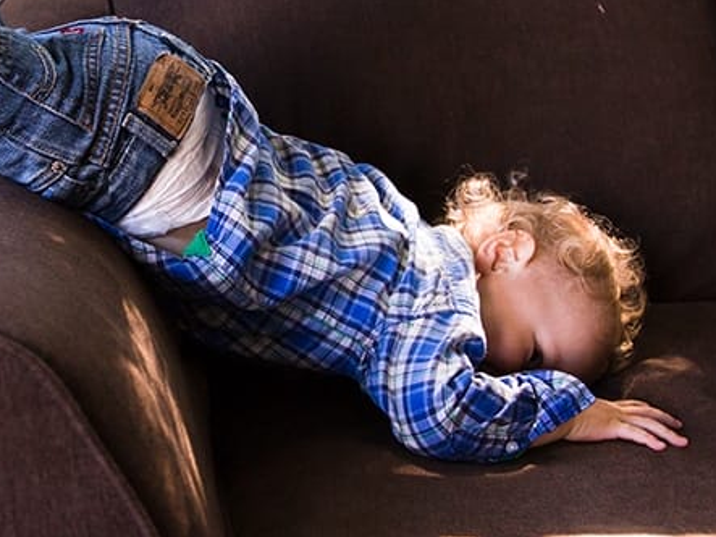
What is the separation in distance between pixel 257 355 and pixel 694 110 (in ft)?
2.05

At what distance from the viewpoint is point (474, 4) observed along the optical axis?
173 centimetres

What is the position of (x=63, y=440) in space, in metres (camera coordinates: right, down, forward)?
(-0.19, 0.11, 1.00)

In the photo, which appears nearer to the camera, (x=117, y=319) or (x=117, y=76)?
(x=117, y=319)

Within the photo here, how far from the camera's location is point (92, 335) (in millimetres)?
1075

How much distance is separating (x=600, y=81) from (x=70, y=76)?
0.68 m

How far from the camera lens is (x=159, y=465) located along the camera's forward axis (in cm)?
107

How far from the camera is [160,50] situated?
1430mm

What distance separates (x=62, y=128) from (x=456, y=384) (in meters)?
0.42

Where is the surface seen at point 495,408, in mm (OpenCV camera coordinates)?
(125, 128, 1421)

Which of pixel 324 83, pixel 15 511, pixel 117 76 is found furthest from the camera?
pixel 324 83

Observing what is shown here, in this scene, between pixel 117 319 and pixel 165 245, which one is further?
pixel 165 245

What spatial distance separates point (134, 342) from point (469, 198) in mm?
613

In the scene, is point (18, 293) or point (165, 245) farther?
point (165, 245)

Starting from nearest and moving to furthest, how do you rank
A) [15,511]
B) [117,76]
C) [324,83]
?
[15,511], [117,76], [324,83]

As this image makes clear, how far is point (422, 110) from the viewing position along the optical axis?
1718mm

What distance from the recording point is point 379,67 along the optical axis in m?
1.69

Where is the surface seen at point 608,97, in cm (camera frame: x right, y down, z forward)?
(29, -20, 179)

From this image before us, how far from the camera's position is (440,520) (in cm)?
128

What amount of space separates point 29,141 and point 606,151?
2.39 ft

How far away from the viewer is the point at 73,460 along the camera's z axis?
1005 mm

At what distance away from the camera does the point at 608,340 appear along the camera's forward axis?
1.62m

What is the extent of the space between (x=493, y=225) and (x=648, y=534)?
463 mm
